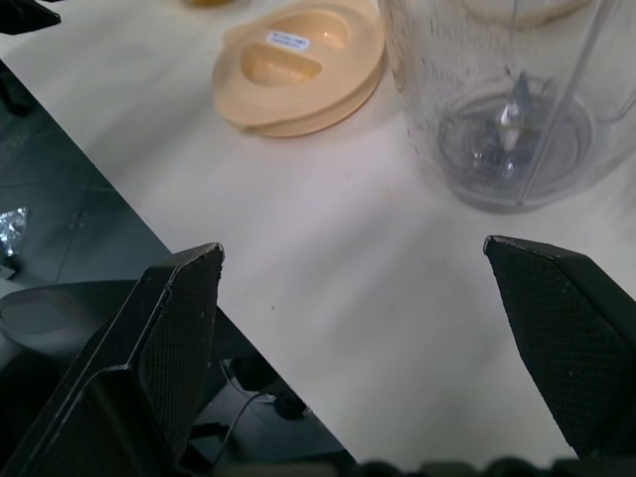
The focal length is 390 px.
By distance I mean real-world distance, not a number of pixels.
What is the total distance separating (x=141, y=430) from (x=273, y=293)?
15.4cm

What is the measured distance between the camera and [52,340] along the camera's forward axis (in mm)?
324

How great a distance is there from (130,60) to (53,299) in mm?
235

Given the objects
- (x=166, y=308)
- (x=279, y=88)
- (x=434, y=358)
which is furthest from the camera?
(x=279, y=88)

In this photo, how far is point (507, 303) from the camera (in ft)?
0.304

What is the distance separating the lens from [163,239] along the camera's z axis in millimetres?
252

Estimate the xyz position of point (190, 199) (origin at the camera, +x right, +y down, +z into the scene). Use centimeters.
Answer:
(-8.2, -2.6, 26.4)

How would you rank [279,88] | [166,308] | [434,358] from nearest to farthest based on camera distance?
[166,308]
[434,358]
[279,88]

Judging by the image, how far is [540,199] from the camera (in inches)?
7.92

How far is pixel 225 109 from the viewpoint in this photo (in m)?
0.274

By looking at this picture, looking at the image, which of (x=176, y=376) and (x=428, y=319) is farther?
(x=428, y=319)

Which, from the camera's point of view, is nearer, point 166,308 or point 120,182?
point 166,308

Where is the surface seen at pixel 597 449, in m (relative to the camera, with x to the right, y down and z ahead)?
(0.046, 0.035, 0.063)

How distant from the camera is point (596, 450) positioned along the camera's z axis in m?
0.063

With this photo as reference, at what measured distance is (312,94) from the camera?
0.253 m

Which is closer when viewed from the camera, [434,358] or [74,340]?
[434,358]

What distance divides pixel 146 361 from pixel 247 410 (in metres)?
0.868

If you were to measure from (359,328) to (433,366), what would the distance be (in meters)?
0.039

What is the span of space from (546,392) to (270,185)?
0.201m

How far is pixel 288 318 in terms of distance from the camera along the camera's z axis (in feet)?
0.675

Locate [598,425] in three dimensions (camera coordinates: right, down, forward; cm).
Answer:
(4.6, 3.0, 6.3)

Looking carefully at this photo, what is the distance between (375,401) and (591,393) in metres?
0.122

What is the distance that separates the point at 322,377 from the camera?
186mm
